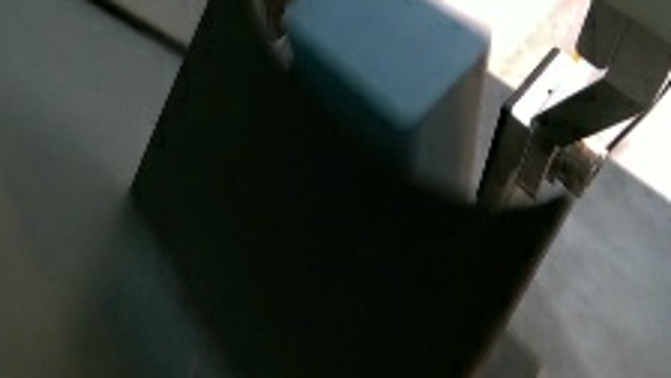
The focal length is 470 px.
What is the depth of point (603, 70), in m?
0.089
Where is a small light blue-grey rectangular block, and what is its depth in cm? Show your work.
Pixel: (399, 67)
Edge pixels: (295, 2), (478, 123)
Size in pixels = √((478 - 295)² + (123 - 2)²) = 219 px
Actual size ≈ 5.6 cm
Distance = focal length × actual size / size in pixels = 470 × 5.6 / 219 = 12.0 cm
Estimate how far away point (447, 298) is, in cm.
10.0
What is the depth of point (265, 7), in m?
0.147
